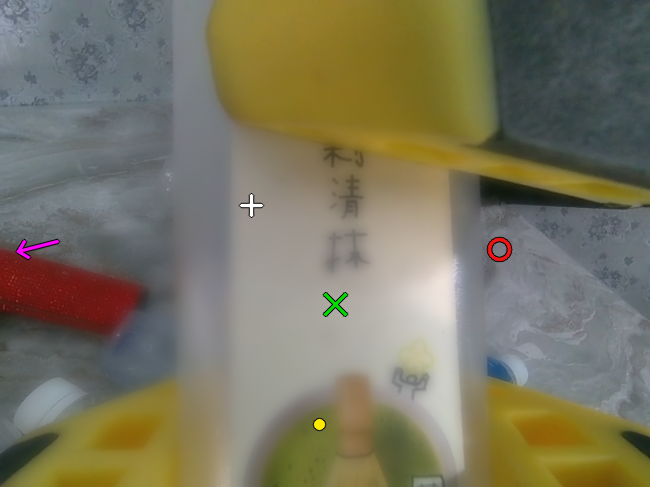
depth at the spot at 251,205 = 5.9 centimeters
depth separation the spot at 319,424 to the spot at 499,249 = 47.1 centimeters
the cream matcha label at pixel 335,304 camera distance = 5.8 centimeters
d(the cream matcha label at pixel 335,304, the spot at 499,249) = 51.9 centimeters
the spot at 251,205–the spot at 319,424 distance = 3.3 centimeters
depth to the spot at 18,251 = 30.9 centimeters
